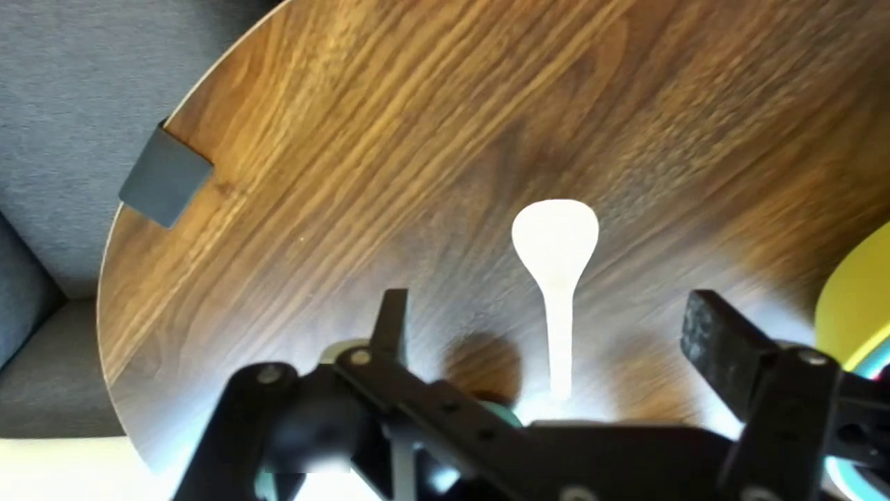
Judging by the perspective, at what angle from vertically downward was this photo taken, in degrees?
37 degrees.
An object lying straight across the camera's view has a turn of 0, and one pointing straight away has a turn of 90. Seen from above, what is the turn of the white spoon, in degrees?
86 degrees.
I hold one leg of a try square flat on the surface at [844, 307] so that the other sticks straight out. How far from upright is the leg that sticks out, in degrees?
72 degrees.
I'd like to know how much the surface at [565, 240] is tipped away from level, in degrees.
4 degrees.
